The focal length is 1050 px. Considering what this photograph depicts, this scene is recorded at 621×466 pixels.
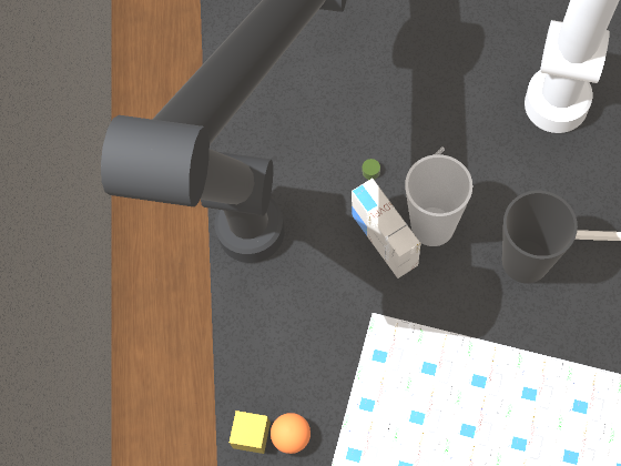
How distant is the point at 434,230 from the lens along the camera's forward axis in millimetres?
1082

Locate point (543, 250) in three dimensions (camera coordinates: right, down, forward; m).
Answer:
(0.251, 0.019, 1.128)

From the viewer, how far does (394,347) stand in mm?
1102

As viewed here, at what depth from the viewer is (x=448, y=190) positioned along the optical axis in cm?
110.9

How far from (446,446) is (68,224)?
0.825m

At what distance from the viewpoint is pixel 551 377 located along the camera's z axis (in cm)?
108.1

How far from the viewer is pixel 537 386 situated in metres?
1.078

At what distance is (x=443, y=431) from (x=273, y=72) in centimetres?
45.7

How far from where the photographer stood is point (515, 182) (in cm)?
116.3

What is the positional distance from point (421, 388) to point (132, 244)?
3.265 ft

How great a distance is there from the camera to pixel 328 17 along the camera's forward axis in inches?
49.38

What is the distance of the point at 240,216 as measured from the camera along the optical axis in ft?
3.480

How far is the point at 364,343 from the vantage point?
1.105 meters

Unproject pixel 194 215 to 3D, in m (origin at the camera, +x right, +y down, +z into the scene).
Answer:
(-0.216, -0.032, 1.979)

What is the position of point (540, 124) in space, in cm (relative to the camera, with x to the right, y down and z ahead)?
(25.8, -12.1, 117.5)

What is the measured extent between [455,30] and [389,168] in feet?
0.640

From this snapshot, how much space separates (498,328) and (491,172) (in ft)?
0.594

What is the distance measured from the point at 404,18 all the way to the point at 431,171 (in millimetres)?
253
